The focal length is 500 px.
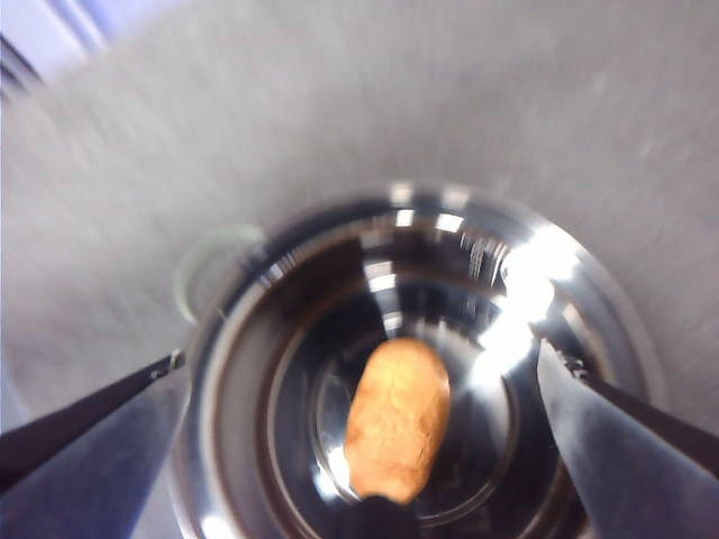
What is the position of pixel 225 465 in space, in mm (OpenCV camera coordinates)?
(-76, 105, 271)

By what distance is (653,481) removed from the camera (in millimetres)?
89

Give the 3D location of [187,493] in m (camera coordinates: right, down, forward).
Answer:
(-0.089, 0.111, 0.249)

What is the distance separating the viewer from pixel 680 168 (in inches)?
16.76

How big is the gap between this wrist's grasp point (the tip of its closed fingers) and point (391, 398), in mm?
151

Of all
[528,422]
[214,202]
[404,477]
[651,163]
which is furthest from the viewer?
[214,202]

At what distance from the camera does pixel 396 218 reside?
297 mm

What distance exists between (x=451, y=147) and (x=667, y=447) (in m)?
0.406

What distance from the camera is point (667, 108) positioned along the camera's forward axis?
1.479ft

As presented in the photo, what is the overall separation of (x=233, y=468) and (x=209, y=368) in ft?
0.184

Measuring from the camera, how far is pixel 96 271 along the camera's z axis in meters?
0.464

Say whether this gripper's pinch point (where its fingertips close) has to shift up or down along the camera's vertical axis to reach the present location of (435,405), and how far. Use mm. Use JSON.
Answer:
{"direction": "down", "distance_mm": 50}

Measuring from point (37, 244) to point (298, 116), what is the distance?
278mm

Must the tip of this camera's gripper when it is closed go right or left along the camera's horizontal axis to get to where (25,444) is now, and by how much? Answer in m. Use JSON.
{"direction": "left", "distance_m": 0.056}

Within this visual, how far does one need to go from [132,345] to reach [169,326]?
1.34 inches

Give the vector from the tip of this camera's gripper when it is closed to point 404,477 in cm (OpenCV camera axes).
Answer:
(1.9, 8.5, 13.5)

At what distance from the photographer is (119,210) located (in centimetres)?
48.8

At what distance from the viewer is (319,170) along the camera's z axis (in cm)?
47.5

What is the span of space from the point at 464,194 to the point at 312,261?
0.098 meters

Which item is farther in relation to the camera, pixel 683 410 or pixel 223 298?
pixel 683 410

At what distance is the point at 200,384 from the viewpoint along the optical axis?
27.4 cm

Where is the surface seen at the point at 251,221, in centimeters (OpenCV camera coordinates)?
(-10.7, -4.2, 46.2)

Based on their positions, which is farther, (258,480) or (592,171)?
(592,171)

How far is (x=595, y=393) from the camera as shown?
0.108 m

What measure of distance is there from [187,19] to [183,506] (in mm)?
543

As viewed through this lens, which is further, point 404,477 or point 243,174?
point 243,174

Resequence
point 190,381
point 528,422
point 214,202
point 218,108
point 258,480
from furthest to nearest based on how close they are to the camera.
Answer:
1. point 218,108
2. point 214,202
3. point 528,422
4. point 258,480
5. point 190,381
